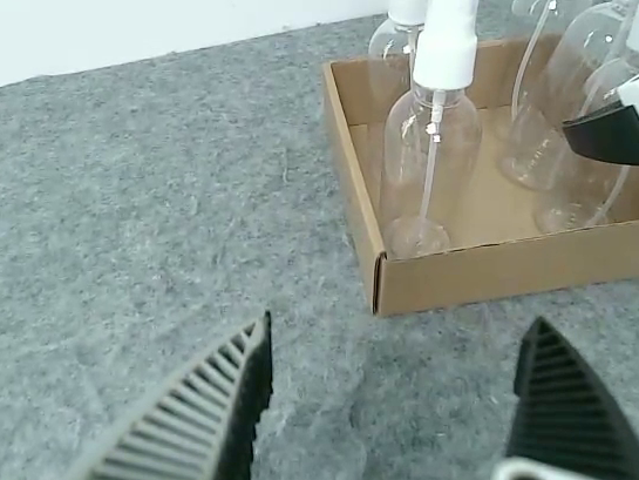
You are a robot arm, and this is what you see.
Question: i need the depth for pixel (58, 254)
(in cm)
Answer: It's 29.1 cm away.

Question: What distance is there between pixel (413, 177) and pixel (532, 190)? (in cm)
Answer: 10.4 cm or so.

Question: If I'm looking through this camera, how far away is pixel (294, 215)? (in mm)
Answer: Looks like 292 mm.

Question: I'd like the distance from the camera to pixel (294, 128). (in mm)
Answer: Depth: 341 mm.

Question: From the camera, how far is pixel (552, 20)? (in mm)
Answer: Somewhere near 287 mm.

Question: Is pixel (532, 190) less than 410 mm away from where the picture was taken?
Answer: yes

